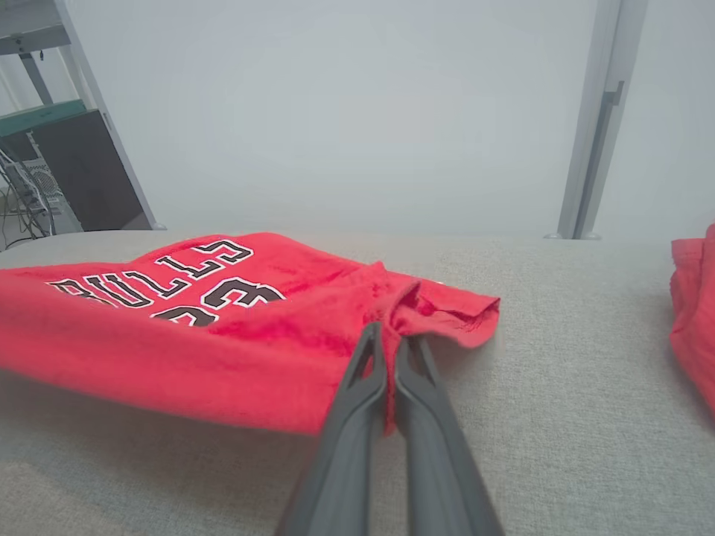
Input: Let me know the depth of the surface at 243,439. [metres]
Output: ~0.225 metres
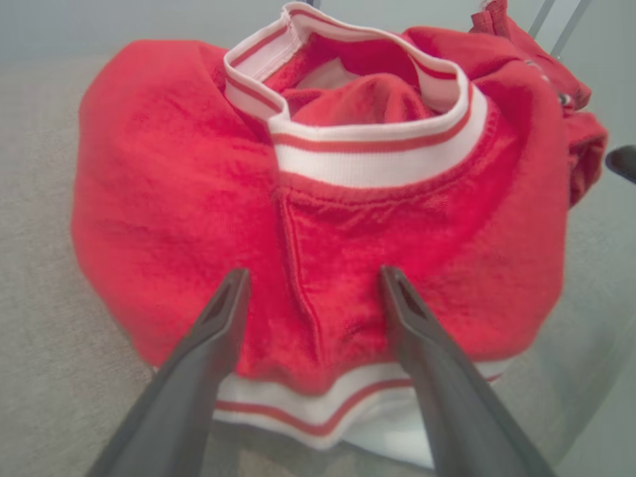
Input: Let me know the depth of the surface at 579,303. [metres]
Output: ~0.205 metres
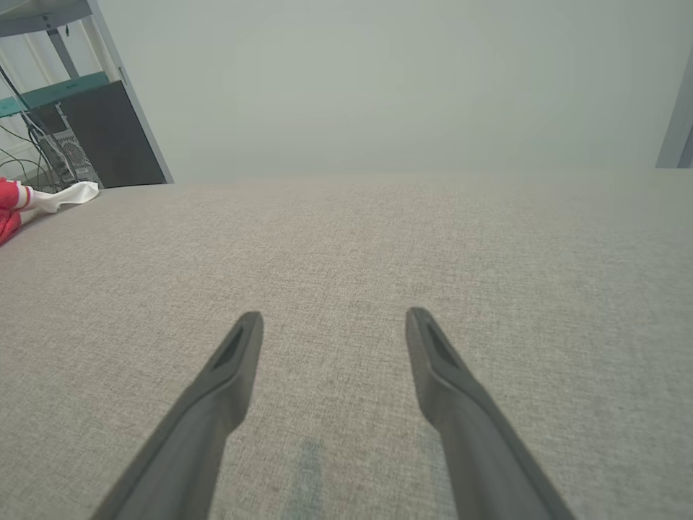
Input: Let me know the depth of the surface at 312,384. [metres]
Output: ~0.147 metres
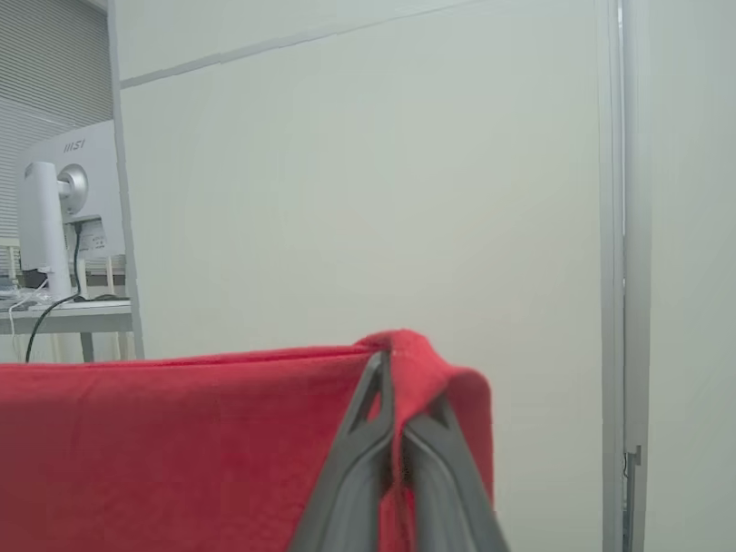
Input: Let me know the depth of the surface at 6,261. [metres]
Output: ~2.328 metres
